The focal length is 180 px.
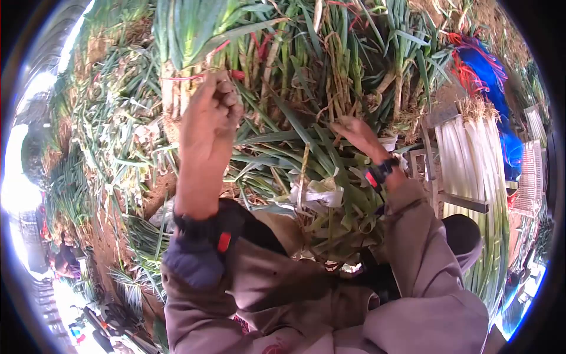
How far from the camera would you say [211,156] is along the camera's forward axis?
212mm

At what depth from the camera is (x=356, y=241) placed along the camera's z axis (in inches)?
19.89

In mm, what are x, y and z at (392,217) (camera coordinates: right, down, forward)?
(228, 86, 321)

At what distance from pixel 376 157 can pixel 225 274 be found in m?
0.403

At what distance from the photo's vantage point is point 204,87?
202 millimetres

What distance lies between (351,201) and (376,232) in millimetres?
146

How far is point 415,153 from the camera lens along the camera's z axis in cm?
63.8

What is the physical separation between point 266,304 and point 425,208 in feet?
1.296

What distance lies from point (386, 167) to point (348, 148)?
24.2 cm

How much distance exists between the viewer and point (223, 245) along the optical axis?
238 mm

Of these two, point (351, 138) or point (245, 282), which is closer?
point (245, 282)

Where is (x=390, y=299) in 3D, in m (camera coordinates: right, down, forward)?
(0.267, 0.305, 0.312)

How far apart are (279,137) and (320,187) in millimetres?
224

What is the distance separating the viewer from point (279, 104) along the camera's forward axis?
24.81 inches

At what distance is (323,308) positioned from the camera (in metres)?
0.306

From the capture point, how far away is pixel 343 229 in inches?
19.13

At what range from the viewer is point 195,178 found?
0.676 feet

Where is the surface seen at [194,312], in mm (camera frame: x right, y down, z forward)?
(-133, 206, 192)

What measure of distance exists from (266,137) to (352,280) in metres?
0.505
